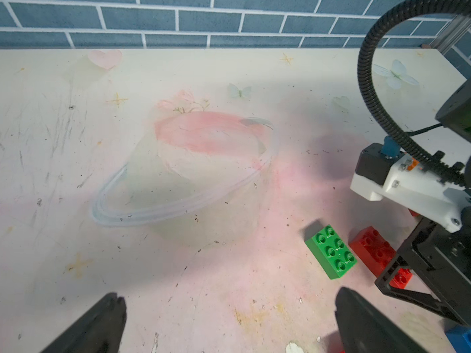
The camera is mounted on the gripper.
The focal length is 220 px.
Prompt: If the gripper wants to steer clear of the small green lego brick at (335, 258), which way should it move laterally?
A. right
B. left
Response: B

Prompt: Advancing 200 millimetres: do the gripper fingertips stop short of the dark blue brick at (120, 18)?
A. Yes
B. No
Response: A

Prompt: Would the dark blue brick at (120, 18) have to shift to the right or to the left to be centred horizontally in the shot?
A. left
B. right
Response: B

